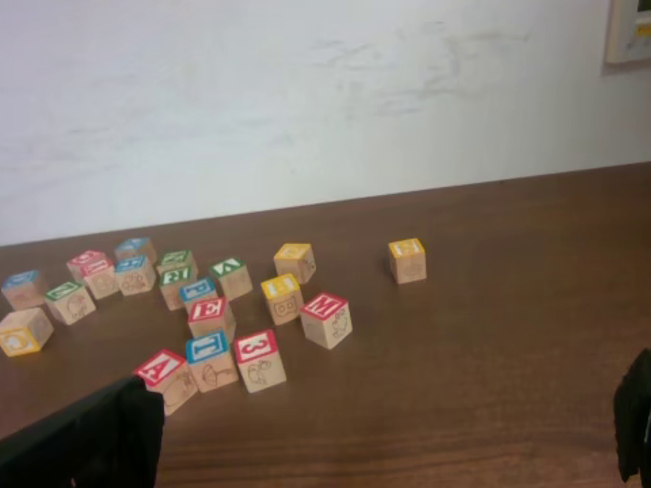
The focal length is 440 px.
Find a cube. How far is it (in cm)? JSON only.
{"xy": [209, 354], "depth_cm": 33.0}
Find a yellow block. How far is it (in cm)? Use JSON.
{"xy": [278, 286], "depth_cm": 40.0}
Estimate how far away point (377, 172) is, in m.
0.61
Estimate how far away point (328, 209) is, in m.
0.61
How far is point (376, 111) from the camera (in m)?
0.57
